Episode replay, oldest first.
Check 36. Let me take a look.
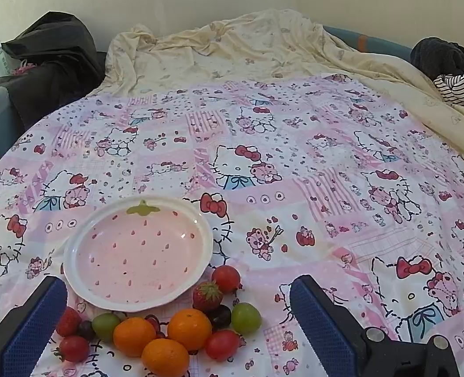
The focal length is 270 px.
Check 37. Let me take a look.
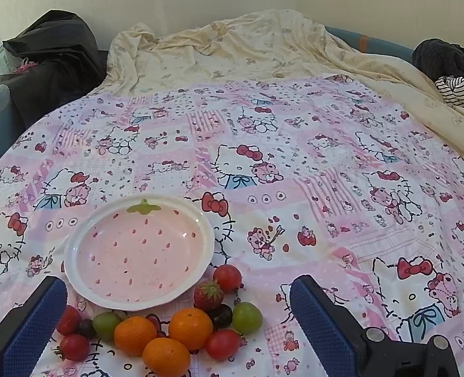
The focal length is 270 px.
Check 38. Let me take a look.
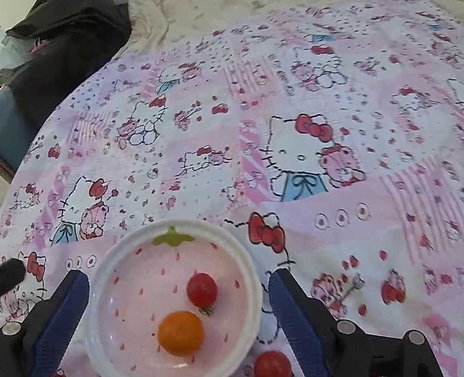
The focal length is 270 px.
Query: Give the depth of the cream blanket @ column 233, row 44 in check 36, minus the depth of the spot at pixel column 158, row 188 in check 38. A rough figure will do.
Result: 95 cm.
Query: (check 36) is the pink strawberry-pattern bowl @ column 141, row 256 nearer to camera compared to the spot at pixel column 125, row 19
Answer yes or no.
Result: Yes.
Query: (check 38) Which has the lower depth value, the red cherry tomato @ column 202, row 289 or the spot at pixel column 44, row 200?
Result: The red cherry tomato @ column 202, row 289.
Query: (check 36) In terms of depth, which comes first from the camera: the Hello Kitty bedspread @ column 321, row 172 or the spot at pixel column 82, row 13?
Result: The Hello Kitty bedspread @ column 321, row 172.
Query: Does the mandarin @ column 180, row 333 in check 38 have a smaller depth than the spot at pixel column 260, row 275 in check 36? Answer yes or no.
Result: Yes.
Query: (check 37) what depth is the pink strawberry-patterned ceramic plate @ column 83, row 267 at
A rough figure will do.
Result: 31 cm.
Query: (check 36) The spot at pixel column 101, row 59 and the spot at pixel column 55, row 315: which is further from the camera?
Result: The spot at pixel column 101, row 59.
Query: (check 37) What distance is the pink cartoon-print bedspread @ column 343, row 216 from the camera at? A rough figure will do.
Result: 37 cm.
